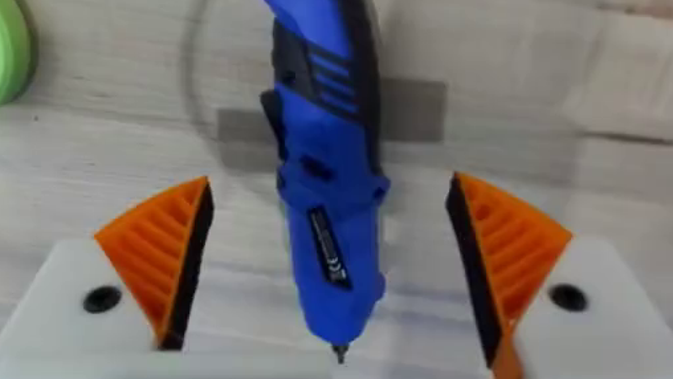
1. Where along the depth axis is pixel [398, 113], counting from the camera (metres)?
about 0.254 m
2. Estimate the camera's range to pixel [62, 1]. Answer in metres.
about 0.235 m
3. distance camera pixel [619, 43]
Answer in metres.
about 0.234 m
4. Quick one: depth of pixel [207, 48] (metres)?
about 0.243 m
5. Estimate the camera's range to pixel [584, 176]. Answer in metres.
about 0.265 m
